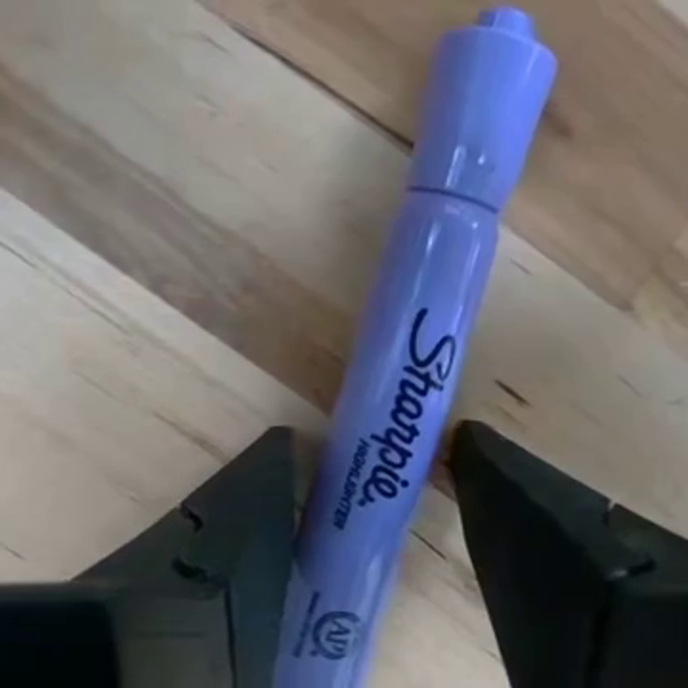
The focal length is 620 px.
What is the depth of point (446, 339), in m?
0.074
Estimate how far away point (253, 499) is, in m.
0.065
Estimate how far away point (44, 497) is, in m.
0.080
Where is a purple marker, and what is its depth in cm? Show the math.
Position in the image: (423, 390)
Endpoints: (357, 336), (459, 368)
Apparent size = sqrt((459 - 357)^2 + (368 - 336)^2) = 107 px
Physical size: about 1.3 cm
Depth = focal length * physical size / apparent size = 620 * 1.3 / 107 = 7.5 cm
